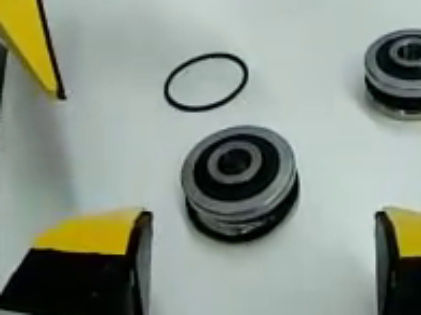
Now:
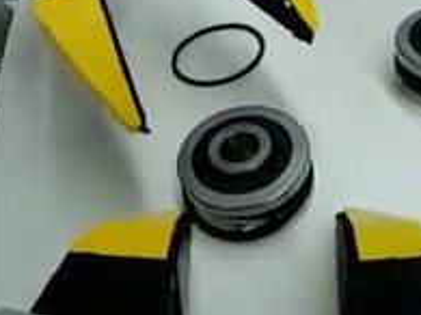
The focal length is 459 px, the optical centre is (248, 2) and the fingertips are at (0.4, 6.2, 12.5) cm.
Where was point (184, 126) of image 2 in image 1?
[184, 144]
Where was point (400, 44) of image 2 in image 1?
[369, 65]
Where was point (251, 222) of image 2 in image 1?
[247, 226]
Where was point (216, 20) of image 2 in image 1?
[202, 50]
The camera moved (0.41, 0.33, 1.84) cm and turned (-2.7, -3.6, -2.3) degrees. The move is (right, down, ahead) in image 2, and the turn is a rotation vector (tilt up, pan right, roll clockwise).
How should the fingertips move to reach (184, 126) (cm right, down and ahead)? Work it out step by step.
Match in image 1: (184, 144)
Lens distortion: too large to triangulate
Depth ≈ 17.2 cm
Right of the camera ≈ -2.5 cm
Down from the camera ≈ 4.8 cm
From the fingertips = (right, down, depth) − fingertips = (-2.5, 4.8, 17.2) − (0.4, 6.2, 12.5) = (-2.9, -1.4, 4.7) cm
Between the fingers? no
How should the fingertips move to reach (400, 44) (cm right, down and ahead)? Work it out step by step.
Match in image 1: (369, 65)
Lens distortion: small
Without the rotation = (369, 65) rotated by (2.7, 3.6, 2.3) degrees = (397, 49)
Disparity in y = 49 − 44 = 5 px, too small to triangulate
Depth ≈ 16.2 cm
Right of the camera ≈ 5.6 cm
Down from the camera ≈ 1.6 cm
From the fingertips = (right, down, depth) − fingertips = (5.6, 1.6, 16.2) − (0.4, 6.2, 12.5) = (5.2, -4.6, 3.7) cm
Between the fingers? no
